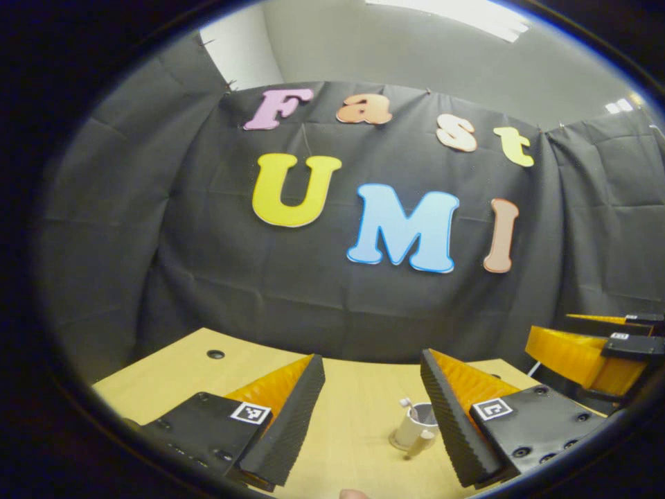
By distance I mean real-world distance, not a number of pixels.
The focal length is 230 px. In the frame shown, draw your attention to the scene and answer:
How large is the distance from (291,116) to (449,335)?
3.493 ft

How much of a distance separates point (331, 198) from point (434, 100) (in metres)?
0.64

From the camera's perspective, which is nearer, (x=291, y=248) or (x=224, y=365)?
(x=224, y=365)

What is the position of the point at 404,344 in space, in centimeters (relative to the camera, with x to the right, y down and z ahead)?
(22.9, 36.1, 64.4)

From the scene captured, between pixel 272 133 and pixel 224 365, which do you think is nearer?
pixel 224 365

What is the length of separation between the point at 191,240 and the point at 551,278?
1372 millimetres

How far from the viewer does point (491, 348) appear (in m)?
0.60

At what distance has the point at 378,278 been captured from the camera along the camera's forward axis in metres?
0.65

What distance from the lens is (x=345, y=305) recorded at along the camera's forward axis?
666 millimetres

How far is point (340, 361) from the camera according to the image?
0.60 m

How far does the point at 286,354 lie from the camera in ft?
2.02

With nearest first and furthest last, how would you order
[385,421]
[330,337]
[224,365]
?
[385,421] < [224,365] < [330,337]

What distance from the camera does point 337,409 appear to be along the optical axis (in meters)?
0.36

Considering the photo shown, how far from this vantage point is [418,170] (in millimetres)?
642

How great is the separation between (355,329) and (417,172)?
0.61m

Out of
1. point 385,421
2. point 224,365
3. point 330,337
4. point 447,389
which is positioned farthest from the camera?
point 330,337

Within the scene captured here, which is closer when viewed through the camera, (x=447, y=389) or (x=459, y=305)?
(x=447, y=389)

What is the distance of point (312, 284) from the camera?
68.0 centimetres

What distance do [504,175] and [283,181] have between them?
0.80m

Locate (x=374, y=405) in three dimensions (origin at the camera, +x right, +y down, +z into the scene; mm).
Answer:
(79, 404, 379)

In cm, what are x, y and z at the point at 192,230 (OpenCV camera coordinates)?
(-53.1, -8.3, 71.0)

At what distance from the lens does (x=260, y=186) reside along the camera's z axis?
689mm

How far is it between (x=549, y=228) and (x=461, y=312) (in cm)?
53.4
